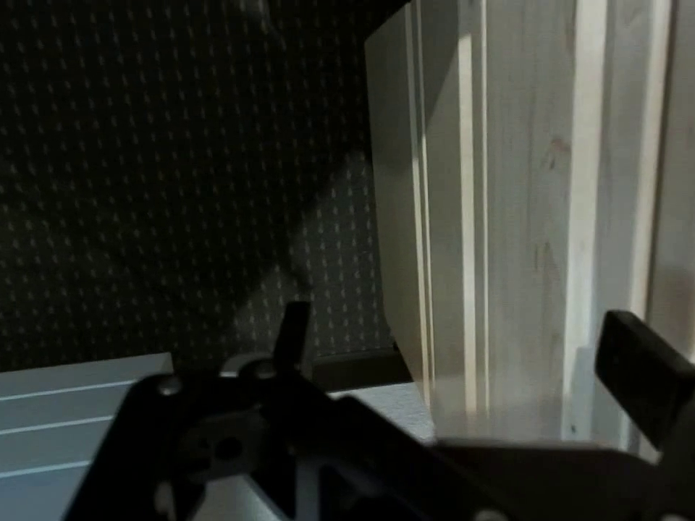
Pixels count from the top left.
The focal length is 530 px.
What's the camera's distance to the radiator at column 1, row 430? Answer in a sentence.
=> The distance from the camera to the radiator at column 1, row 430 is 56.0 cm.
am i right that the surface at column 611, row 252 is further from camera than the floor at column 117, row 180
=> no
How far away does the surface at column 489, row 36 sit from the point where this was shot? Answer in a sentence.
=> The surface at column 489, row 36 is at a depth of 28.0 cm.
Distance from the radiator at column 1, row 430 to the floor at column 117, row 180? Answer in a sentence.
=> A string stretched from the floor at column 117, row 180 to the radiator at column 1, row 430 would measure 38.3 cm.
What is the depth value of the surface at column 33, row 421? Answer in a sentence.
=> The z-distance from the camera to the surface at column 33, row 421 is 57.3 cm.
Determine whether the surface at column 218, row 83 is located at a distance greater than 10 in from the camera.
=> yes
